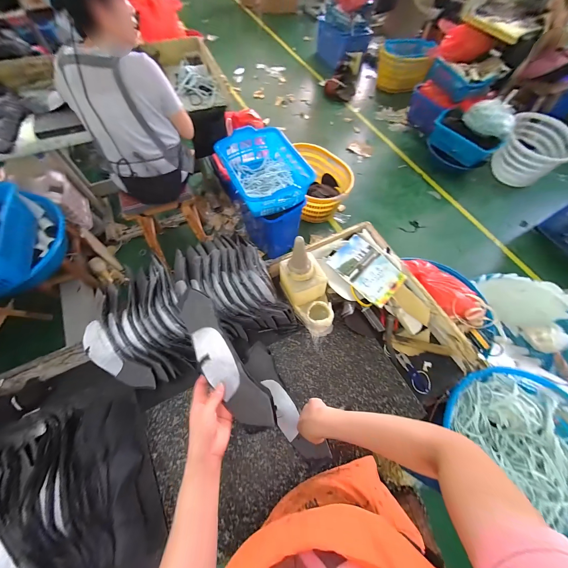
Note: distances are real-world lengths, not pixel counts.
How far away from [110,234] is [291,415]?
173.8cm

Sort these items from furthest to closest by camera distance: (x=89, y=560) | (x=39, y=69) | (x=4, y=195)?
(x=39, y=69), (x=4, y=195), (x=89, y=560)

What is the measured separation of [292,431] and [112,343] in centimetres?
47.7

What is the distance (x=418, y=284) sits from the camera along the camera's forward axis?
0.705m

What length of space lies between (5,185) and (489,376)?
200.0 centimetres

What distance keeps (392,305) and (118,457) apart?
2.561 ft

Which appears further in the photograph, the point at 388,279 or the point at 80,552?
the point at 388,279

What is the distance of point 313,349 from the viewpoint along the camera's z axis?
68.7 cm

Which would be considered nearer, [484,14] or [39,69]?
[39,69]

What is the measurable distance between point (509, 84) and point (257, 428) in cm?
277.4

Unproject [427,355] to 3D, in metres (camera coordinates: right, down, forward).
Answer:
(0.408, 0.202, 0.683)

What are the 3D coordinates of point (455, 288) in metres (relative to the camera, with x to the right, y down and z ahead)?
(0.650, 0.017, 0.912)

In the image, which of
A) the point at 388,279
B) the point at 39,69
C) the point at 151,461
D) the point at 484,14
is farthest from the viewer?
the point at 484,14

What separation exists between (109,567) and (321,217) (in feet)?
5.590

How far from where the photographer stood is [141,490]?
0.534m

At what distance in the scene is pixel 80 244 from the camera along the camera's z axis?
1362mm

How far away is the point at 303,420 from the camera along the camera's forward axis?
1.620ft

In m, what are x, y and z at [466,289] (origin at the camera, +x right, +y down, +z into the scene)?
(0.688, 0.020, 0.908)

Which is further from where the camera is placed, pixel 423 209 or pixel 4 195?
pixel 423 209

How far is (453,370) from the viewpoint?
669 millimetres

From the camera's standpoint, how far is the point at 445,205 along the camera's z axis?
1.890 m

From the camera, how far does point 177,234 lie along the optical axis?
1.843m

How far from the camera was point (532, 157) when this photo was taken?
1.772 metres
